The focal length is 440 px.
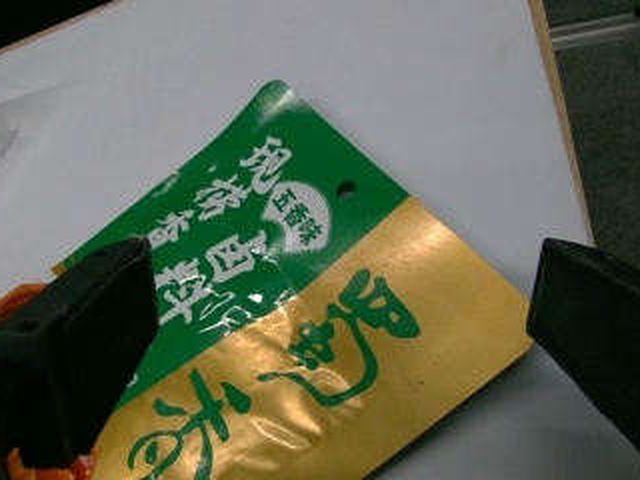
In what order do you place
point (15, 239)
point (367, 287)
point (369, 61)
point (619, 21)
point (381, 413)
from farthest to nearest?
point (619, 21), point (15, 239), point (369, 61), point (367, 287), point (381, 413)

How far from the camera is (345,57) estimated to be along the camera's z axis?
228 millimetres

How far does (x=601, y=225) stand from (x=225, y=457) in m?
0.899

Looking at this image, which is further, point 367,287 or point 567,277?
point 367,287

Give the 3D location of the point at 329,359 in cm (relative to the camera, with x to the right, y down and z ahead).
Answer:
(0.3, 3.6, 13.2)

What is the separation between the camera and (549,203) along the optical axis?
0.140 m

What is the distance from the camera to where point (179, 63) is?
0.989 ft

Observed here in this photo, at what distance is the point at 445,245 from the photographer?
0.445ft

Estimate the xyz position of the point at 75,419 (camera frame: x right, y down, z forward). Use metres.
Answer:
(-0.038, 0.028, 0.065)

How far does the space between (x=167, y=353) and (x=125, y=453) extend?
0.033 metres

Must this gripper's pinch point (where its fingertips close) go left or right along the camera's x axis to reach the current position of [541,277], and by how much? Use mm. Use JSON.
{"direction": "right", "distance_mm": 40}

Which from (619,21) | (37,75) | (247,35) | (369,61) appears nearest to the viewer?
(369,61)

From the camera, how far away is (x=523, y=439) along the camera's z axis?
10.7 centimetres

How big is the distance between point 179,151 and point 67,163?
0.334ft

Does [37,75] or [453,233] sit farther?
[37,75]

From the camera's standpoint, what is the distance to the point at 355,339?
13.2 cm

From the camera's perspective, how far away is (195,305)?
0.158 metres

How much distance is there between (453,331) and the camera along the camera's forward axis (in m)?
0.122

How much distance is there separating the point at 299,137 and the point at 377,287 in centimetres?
8.0

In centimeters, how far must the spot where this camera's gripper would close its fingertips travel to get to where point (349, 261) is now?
3.4

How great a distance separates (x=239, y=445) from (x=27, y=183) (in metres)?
0.260

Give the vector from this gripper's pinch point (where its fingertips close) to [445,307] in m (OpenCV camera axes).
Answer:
(0.031, 0.013, 0.013)

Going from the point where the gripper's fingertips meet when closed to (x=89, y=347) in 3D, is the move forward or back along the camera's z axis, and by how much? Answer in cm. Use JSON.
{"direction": "back", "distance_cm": 4.4}

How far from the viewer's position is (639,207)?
82.1 centimetres

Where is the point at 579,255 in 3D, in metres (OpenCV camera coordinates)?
(0.047, 0.003, 0.081)

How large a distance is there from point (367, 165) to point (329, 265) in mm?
42

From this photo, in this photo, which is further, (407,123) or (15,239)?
(15,239)
